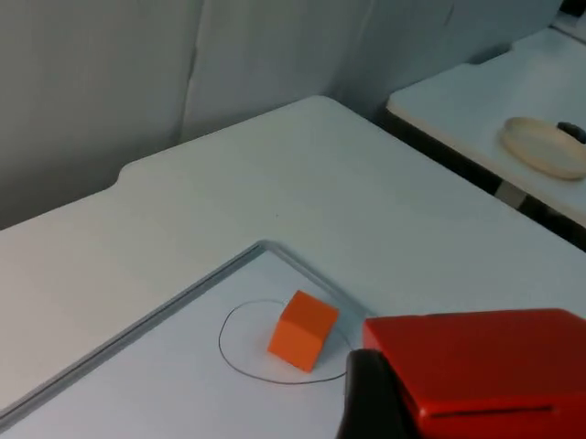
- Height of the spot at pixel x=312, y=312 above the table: 6 cm.
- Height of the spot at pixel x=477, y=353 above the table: 38 cm.
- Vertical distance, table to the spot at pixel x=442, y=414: 38 cm.
